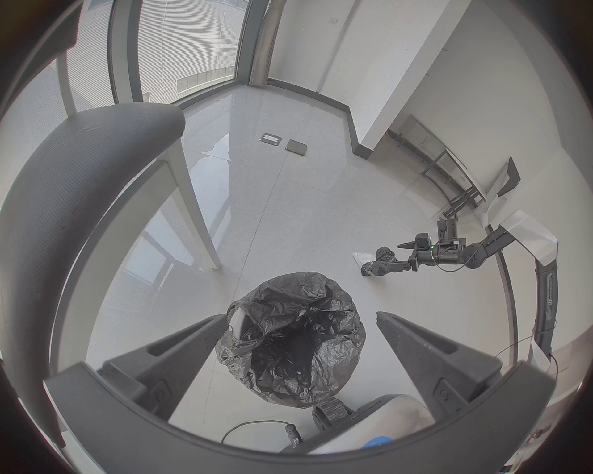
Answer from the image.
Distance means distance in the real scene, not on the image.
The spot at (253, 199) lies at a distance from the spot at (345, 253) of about 437 mm.
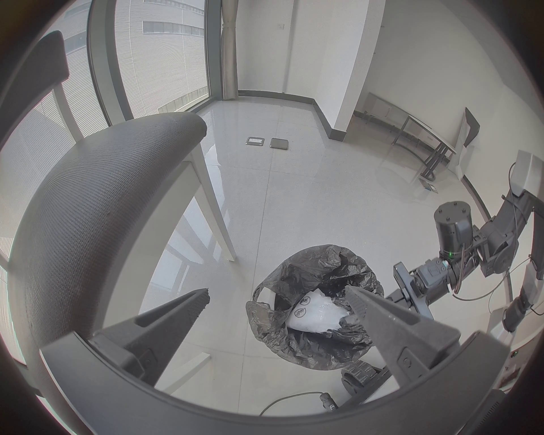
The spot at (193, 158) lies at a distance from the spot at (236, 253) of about 395 mm.
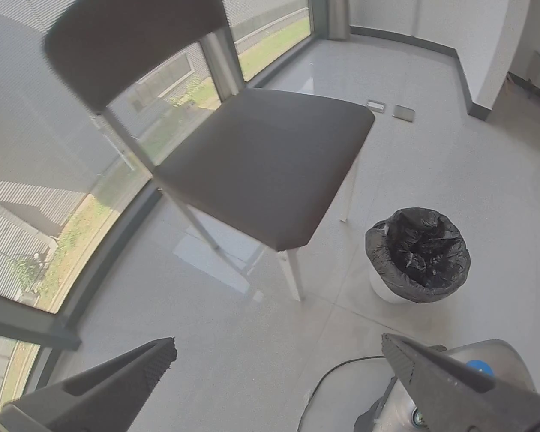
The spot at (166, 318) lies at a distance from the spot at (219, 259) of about 317 mm.
